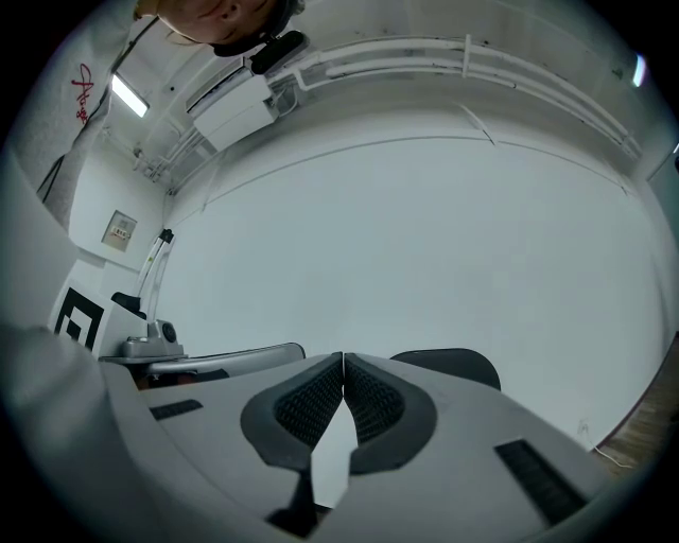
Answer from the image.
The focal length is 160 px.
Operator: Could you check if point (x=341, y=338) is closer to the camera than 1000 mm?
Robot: Yes
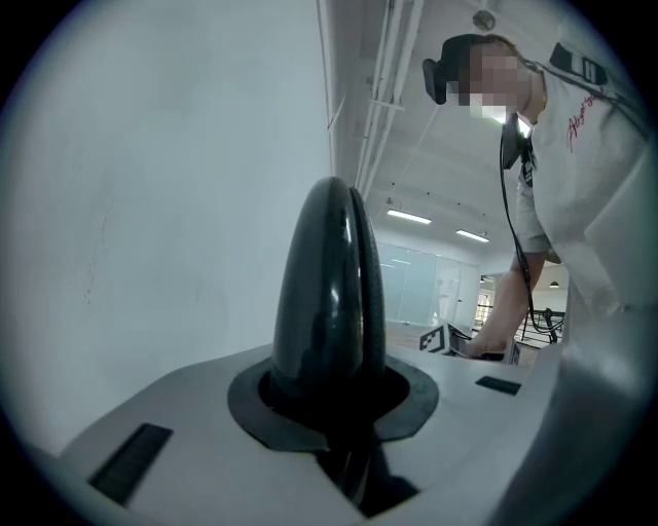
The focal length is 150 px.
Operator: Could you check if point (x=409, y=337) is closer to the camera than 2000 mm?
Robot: No
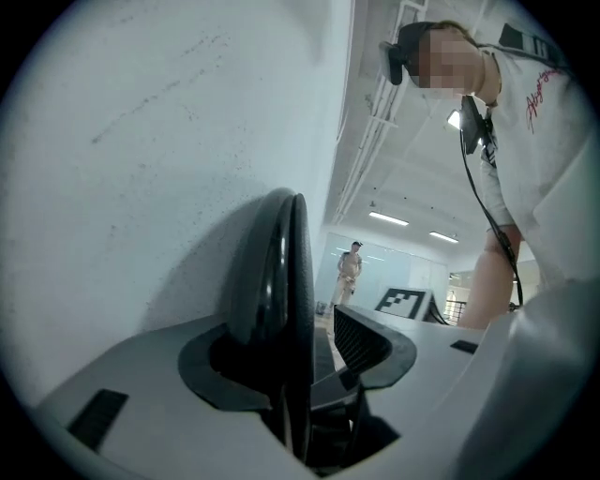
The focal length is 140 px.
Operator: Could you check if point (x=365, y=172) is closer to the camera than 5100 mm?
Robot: Yes
